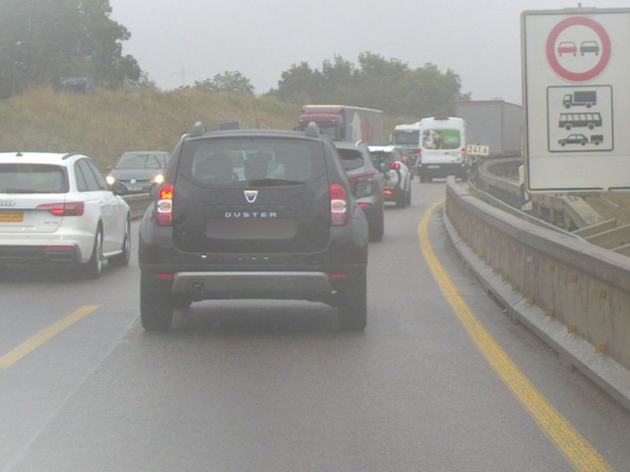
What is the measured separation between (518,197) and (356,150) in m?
1.85

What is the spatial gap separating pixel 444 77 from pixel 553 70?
1.19 metres

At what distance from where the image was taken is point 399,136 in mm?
25474

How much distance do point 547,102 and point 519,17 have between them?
0.98 m

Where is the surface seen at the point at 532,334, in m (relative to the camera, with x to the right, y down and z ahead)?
(2.37, 1.06, 25.29)

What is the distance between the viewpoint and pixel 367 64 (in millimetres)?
25354

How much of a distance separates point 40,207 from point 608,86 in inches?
248

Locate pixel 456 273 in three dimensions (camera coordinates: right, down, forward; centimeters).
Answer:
(156, 41, 2544)

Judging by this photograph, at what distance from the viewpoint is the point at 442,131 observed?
25.4 metres

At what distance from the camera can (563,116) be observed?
25.2 meters

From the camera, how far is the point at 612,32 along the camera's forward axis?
82.7ft

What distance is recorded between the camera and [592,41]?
25194 mm

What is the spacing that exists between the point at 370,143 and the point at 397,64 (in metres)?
0.91

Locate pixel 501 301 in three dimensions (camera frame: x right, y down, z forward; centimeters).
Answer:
(205, 72, 2531)

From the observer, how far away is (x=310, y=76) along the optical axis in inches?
1002

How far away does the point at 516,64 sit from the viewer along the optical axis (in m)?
25.3

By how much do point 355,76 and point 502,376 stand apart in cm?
365

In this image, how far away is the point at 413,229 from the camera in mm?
25403
